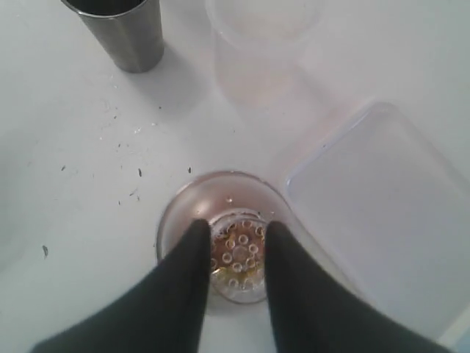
- How far do the fingertips need to slide left or right to match up with the frosted cup? Reply in plain English.
- 2.4 cm to the right to line up with the frosted cup.
- Would the gripper still be short of the frosted cup after advancing 10 cm in the direction it points?
- Yes
- As viewed from the wrist camera, by how much is the frosted cup above or below the gripper's line? Reply in plain English.
- 6.4 cm up in the tool frame.
